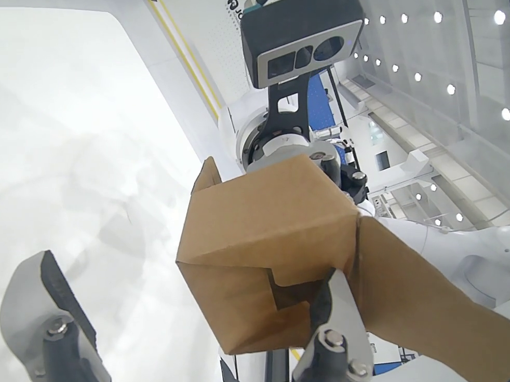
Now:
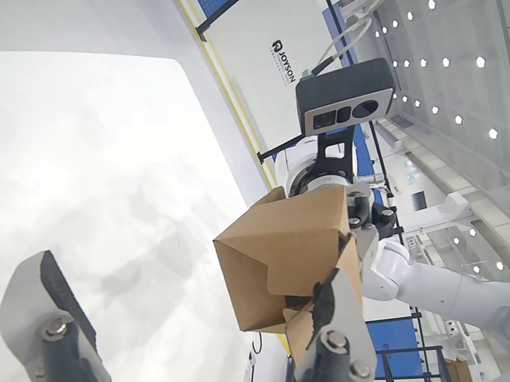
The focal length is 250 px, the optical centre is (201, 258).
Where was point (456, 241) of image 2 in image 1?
[418, 197]
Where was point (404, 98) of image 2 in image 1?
[365, 58]
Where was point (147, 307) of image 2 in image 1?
[97, 296]
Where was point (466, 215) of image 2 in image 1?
[426, 171]
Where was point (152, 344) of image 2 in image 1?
[108, 335]
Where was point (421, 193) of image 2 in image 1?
[385, 153]
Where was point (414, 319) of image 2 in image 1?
hidden
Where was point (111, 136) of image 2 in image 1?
[33, 105]
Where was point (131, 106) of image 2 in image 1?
[56, 69]
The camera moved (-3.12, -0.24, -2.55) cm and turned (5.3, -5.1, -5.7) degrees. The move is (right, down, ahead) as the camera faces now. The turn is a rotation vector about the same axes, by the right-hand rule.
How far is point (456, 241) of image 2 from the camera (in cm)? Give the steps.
Match in image 1: (418, 197)
Lens distortion: too large to triangulate
Depth ≈ 462.9 cm
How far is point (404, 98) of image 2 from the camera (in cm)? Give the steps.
Match in image 1: (365, 58)
Lens distortion: too large to triangulate
Depth ≈ 525.4 cm
